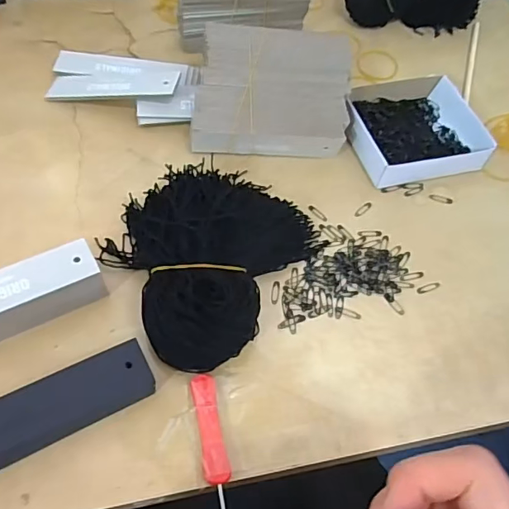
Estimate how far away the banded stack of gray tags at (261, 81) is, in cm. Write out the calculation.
Edge pixels: (196, 90), (349, 89)
Physical span ≈ 13.4 cm
Apparent span = √((349 - 196)² + (90 - 89)²) = 153 px
Focal length ≈ 480 px
Distance = focal length · physical span / apparent span = 480 · 13.4 / 153 = 42.0 cm
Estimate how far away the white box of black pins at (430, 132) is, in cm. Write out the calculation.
Edge pixels: (349, 143), (478, 117)
Physical span ≈ 12.0 cm
Apparent span = √((478 - 349)² + (143 - 117)²) = 132 px
Distance = focal length · physical span / apparent span = 480 · 12.0 / 132 = 43.6 cm
